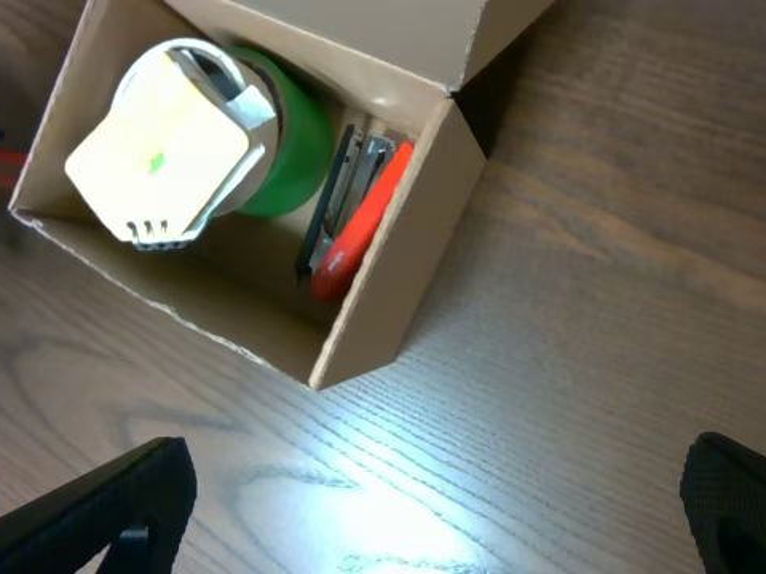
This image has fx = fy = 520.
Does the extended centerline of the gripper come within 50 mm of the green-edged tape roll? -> no
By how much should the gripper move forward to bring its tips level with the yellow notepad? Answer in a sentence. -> Along the tool axis, the yellow notepad sits beyond the tool tip by 151 mm.
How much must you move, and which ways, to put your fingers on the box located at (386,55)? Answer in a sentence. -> Your fingertips get to the box if you move the hand 20 mm left, 69 mm up and 155 mm forward.
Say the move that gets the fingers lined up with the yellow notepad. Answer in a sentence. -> Getting the TCP in line with the yellow notepad takes 124 mm left and 26 mm up.
